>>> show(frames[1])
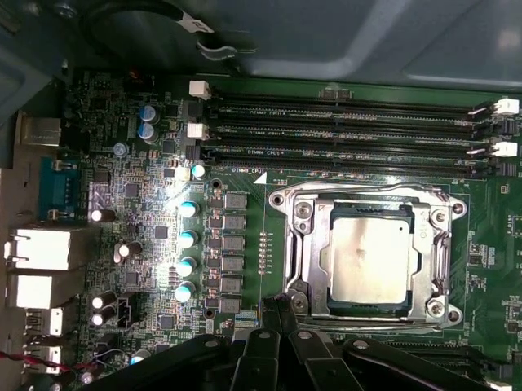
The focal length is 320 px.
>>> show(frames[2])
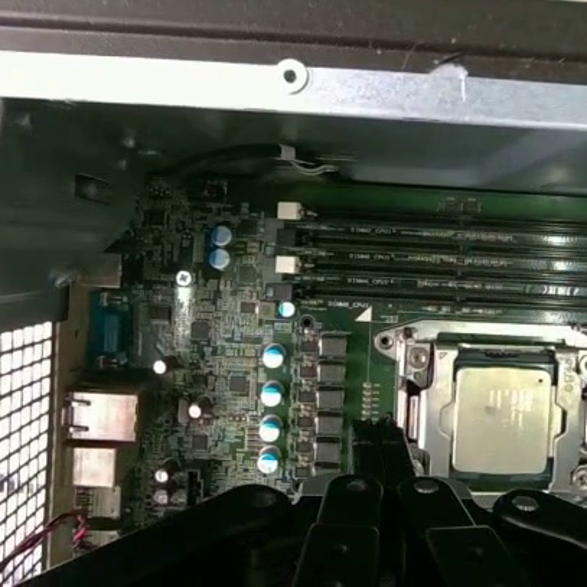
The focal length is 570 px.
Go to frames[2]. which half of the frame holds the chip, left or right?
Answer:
right
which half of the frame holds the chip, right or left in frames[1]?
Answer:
left
